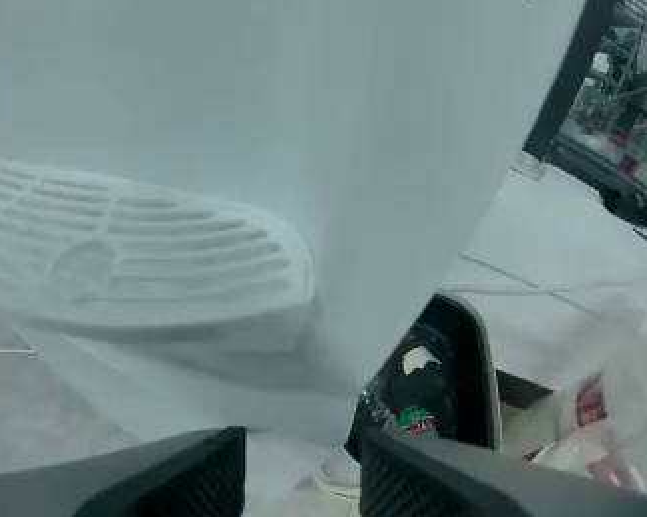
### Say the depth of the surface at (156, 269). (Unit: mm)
Approximately 75 millimeters

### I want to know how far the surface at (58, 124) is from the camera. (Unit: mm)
Approximately 90 millimeters

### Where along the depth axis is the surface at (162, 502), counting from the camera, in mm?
Approximately 54 millimeters

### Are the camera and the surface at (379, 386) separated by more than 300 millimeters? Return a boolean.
True

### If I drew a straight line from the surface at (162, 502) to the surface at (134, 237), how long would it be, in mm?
Approximately 78 millimeters

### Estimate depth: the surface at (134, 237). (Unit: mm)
Approximately 86 millimeters

